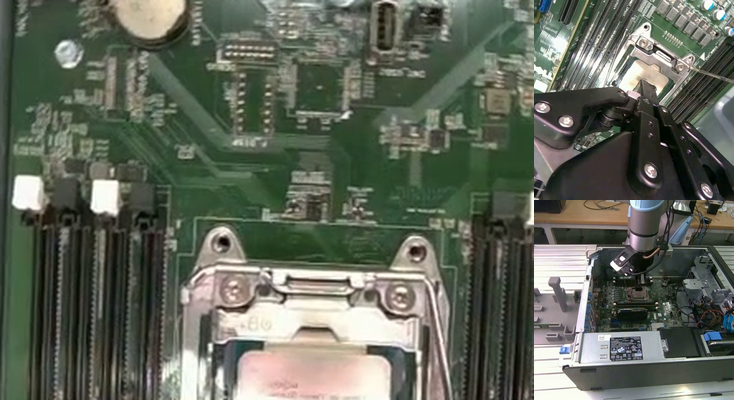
### In this picture, how far from the camera is the motherboard at [316, 85]? (Unit: millimetres) Tell me briefly.
Approximately 189 millimetres.

### How much is the distance from the socket at [310, 285] to the cpu at [275, 387]? (Unit: millimetres) Tell me briefly.
About 30 millimetres apart.

### Please tell me the depth of pixel [465, 341] as seen from the camera. (Unit: millimetres) Tell me briefly.
Looks like 187 millimetres.

### Please report the distance between the lens and the socket at [310, 285]. (Unit: millimetres) Answer in a sentence.
I'd say 184 millimetres.

### Any idea how far pixel [435, 12] is from the motherboard at [316, 85]? (Unit: millimetres) Tell me briefly.
Roughly 39 millimetres in a straight line.

### the depth at pixel [278, 120]? (Unit: millimetres) Answer in a sentence.
It's 189 millimetres away.

### Depth of the cpu at [275, 387] from the viewer? (Unit: millimetres) Answer in a sentence.
It's about 183 millimetres away.

